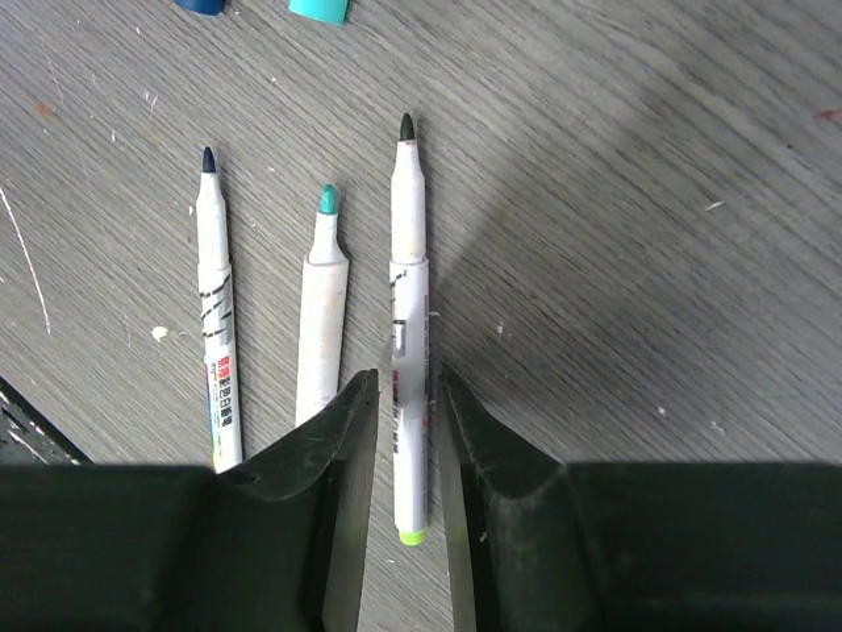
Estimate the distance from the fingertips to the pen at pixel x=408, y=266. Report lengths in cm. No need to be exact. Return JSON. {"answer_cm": 4}
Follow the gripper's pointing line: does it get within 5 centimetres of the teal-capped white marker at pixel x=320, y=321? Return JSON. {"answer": true}
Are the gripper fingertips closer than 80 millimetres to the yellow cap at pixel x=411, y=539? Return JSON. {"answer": true}
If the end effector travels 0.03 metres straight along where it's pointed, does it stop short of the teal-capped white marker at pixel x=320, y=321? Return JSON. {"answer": false}
